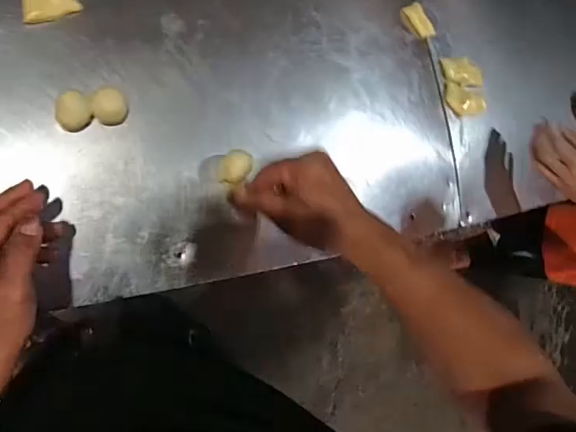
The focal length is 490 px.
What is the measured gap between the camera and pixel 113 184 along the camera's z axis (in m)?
0.423

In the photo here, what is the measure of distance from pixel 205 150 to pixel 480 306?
289 mm

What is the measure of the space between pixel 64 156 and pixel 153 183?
0.283ft

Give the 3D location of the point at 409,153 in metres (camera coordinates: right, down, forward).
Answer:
(0.156, -0.078, 0.594)

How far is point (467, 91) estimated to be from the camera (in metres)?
0.650

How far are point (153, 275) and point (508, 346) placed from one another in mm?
320

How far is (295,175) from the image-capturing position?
15.69 inches

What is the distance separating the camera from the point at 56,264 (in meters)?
0.393

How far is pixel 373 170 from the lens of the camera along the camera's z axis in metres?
0.563

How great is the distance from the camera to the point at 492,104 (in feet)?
2.242

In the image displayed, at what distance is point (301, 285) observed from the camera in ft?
4.585

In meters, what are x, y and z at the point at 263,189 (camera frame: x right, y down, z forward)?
(-0.020, -0.021, 0.389)

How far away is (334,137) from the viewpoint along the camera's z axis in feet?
1.771

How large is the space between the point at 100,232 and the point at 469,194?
0.491m

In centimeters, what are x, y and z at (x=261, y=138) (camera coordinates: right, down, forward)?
(-2.6, -7.9, 49.3)

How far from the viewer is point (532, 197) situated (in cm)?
73.2
